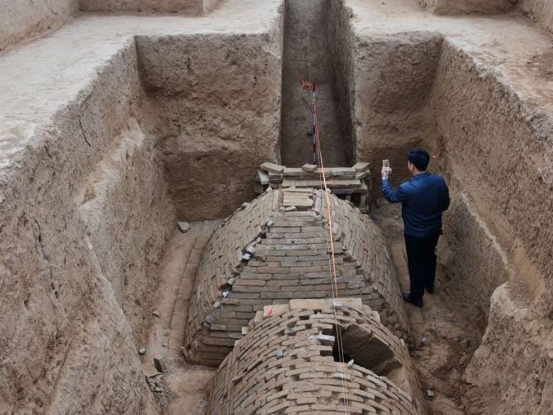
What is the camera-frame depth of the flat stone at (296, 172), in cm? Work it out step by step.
Edges: (283, 172), (307, 172)
True size across the view ≈ 24.5 cm
Size in the image = 307 - 283 = 24 px
Focal length ≈ 560 px
Depth = focal length × true size / size in the image = 560 × 24.5 / 24 = 571.7 cm
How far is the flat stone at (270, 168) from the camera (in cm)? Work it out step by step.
Edges: (259, 165), (283, 171)
True size across the view ≈ 26.3 cm
Size in the image = √((283 - 259)² + (171 - 165)²) = 25 px
Depth = focal length × true size / size in the image = 560 × 26.3 / 25 = 589.1 cm
